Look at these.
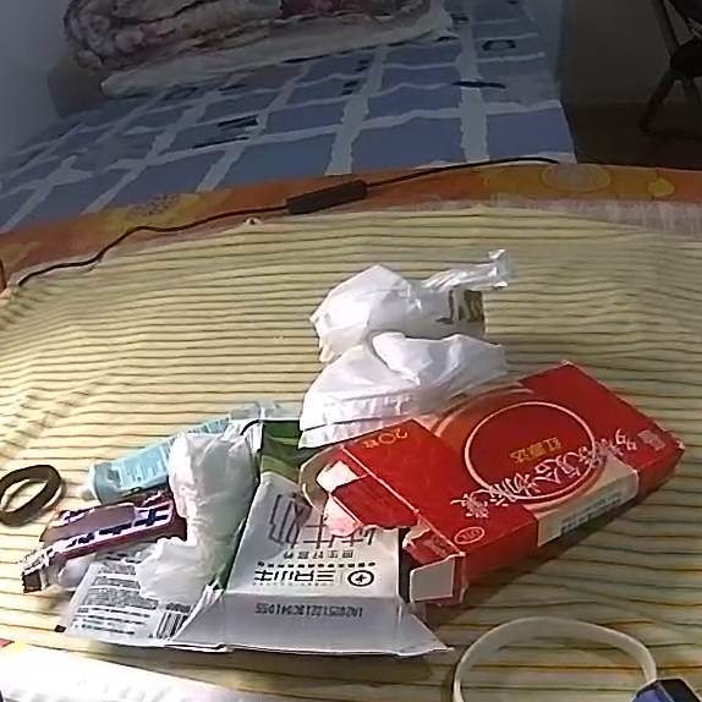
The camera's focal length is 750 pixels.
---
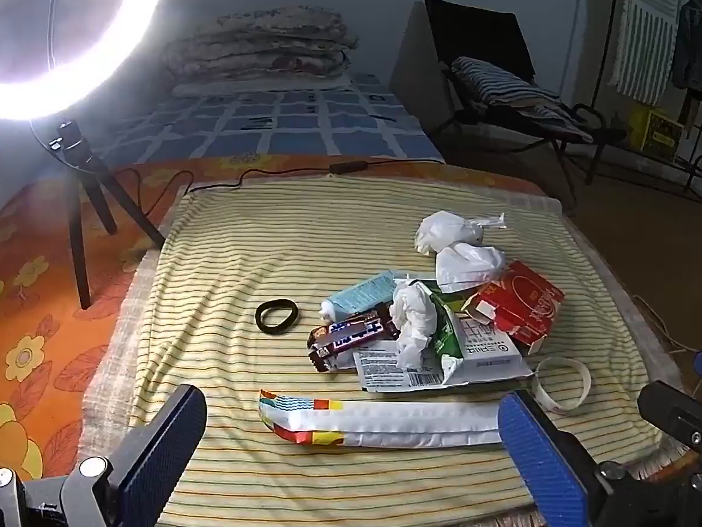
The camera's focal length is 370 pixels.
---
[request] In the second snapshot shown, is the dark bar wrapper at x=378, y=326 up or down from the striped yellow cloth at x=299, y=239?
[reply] Down.
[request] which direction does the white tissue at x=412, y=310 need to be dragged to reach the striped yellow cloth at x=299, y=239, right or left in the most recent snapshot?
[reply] Left.
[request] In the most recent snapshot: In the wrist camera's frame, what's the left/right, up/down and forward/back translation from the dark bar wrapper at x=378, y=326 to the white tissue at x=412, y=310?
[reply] Right by 27 millimeters, up by 16 millimeters, back by 23 millimeters.
